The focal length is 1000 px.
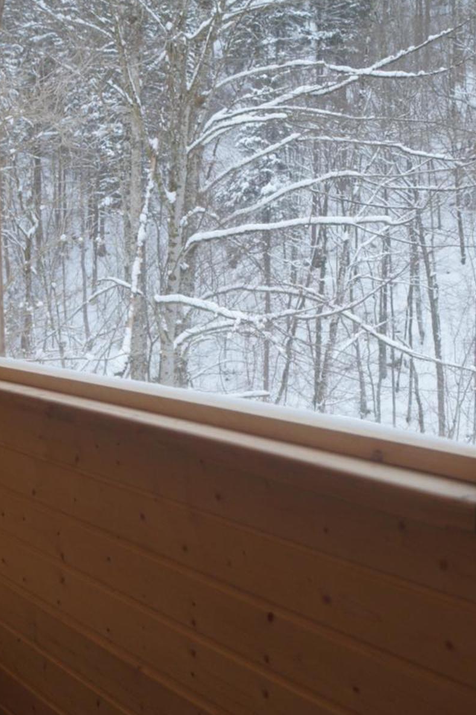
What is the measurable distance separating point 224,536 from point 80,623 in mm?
653

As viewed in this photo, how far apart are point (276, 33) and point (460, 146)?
0.61 m

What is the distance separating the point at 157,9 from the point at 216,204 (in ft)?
1.97

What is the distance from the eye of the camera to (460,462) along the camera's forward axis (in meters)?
1.32

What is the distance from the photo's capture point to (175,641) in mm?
1881

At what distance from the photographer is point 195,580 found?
182 cm

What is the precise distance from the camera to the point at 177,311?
2285mm

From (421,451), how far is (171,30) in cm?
136

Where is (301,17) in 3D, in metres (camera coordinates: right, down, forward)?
(0.12, -0.62, 1.80)

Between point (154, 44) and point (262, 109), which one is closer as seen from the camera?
point (262, 109)

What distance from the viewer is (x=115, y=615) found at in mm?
2081

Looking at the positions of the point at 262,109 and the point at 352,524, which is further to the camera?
the point at 262,109

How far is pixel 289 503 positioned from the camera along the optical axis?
1.57 meters

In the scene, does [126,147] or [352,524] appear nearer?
[352,524]

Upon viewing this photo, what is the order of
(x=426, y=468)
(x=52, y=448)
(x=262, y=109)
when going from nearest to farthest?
(x=426, y=468) → (x=262, y=109) → (x=52, y=448)

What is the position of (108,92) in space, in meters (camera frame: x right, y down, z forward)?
(-0.33, -0.68, 2.51)

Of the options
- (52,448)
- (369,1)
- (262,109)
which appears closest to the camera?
(369,1)

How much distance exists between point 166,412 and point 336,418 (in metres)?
0.47

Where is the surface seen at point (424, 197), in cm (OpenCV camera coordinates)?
(28, -24, 151)

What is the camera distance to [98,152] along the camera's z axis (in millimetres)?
2534

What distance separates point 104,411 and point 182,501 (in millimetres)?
294

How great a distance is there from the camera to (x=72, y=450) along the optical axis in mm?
2211

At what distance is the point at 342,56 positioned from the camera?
169 cm
